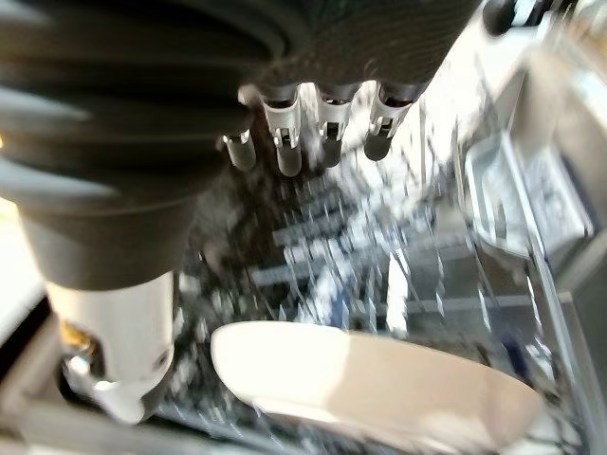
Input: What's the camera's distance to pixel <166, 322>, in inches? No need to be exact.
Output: 3 in.
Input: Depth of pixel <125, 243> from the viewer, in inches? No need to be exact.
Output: 2 in.
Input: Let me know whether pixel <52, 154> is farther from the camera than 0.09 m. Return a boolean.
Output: False
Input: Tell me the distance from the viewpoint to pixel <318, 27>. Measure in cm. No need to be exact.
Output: 6 cm.
